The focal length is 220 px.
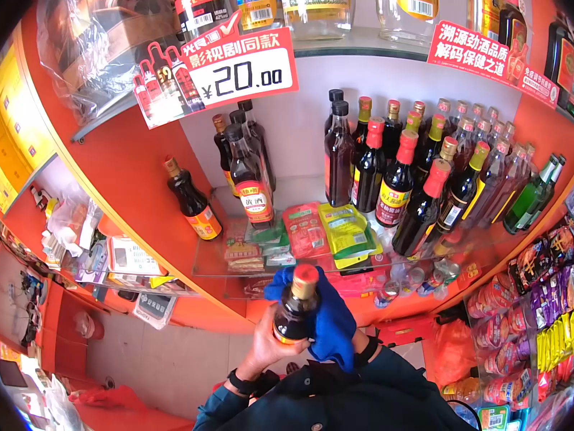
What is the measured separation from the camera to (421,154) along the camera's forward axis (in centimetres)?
41.2

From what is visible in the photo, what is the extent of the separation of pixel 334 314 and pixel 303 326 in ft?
0.18

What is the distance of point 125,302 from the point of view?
1041 millimetres

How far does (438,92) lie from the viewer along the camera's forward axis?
0.40 m

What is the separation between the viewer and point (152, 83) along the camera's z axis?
0.14 meters

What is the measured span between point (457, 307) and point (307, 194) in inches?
40.45

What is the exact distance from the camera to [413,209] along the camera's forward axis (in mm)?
343

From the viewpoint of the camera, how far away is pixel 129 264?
1.547ft

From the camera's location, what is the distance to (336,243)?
24.68 inches

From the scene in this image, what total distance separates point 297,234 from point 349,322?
0.39 m

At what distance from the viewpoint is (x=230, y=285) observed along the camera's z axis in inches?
27.03

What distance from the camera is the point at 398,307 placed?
90.7 centimetres

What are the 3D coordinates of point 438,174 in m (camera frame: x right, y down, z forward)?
(0.221, -0.061, 0.264)

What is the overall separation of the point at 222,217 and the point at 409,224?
541 mm

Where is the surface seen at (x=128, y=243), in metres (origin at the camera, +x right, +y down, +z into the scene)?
(-0.427, 0.075, 0.478)

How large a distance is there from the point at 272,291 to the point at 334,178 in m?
0.28

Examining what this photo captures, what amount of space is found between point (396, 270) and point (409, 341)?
0.60 m

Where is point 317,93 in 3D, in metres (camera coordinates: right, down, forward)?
(0.064, -0.268, 0.429)
